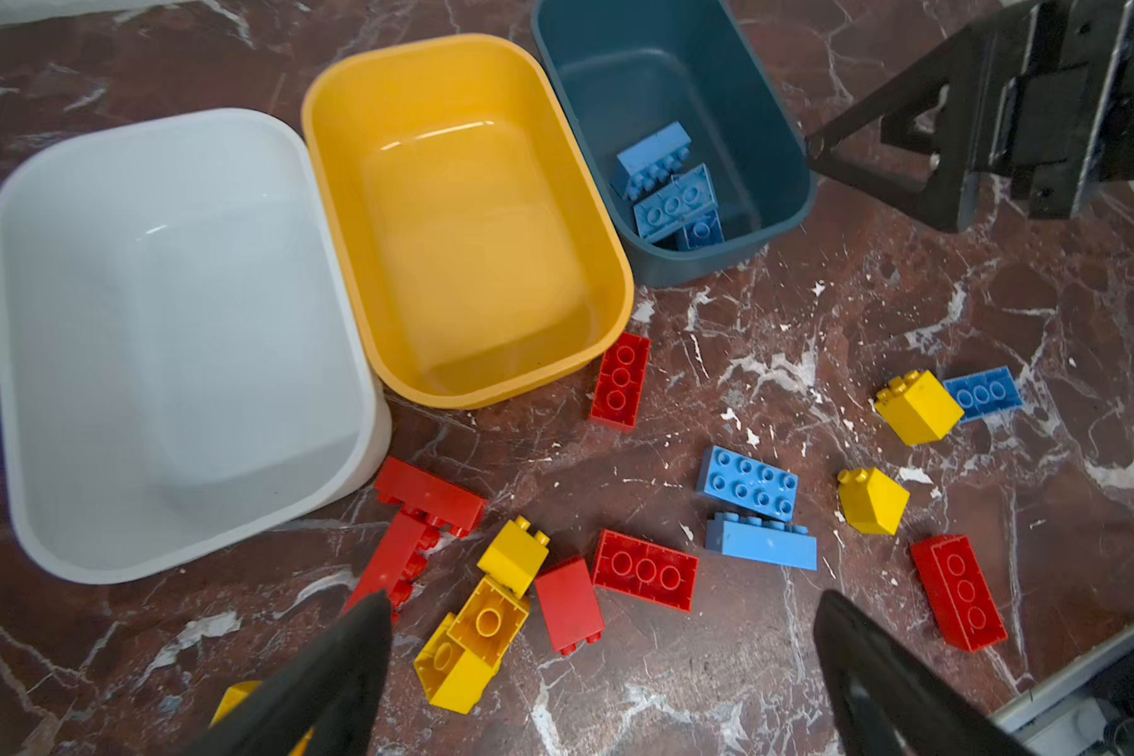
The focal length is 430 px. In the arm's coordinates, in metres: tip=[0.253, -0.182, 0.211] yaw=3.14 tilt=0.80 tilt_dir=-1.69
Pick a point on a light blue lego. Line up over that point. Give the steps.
Light blue lego: at (649, 161)
Where the gripper would land: (563, 565)
Gap right in the picture ≈ 0.061 m
Gap up in the picture ≈ 0.276 m
Picture right, in the arm's axes = (cos(yaw), sin(yaw)) = (cos(3.14), sin(3.14)) = (-1.000, 0.002)
Picture up, in the arm's axes = (-sin(yaw), cos(yaw)) = (-0.002, -1.000)
Move = gap right × picture right + gap up × picture up = 0.061 × (-1.000, 0.002) + 0.276 × (-0.002, -1.000) = (-0.062, -0.276) m
Target = tip + move = (0.253, -0.182) + (-0.062, -0.276) = (0.191, -0.458) m
Distance to move = √((-0.062)² + (-0.276)²) = 0.283 m
Lined up to begin with (within 0.02 m)? 0.283 ≥ 0.02, so no
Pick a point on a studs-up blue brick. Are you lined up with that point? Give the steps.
Studs-up blue brick: at (741, 481)
Where the gripper would land: (563, 565)
Gap right in the picture ≈ 0.122 m
Gap up in the picture ≈ 0.048 m
Picture right, in the arm's axes = (cos(yaw), sin(yaw)) = (cos(3.14), sin(3.14)) = (-1.000, 0.002)
Picture up, in the arm's axes = (-sin(yaw), cos(yaw)) = (-0.002, -1.000)
Move = gap right × picture right + gap up × picture up = 0.122 × (-1.000, 0.002) + 0.048 × (-0.002, -1.000) = (-0.122, -0.048) m
Target = tip + move = (0.253, -0.182) + (-0.122, -0.048) = (0.131, -0.230) m
Distance to move = √((-0.122)² + (-0.048)²) = 0.131 m
Lined up (within 0.02 m)? 0.131 ≥ 0.02, so no
